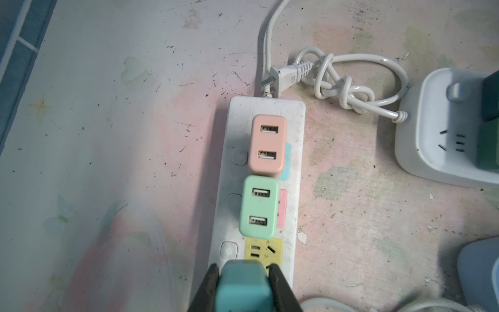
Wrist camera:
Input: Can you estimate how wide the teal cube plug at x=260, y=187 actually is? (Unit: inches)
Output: 1.0 in
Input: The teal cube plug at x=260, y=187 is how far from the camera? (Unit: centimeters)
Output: 12.5 cm
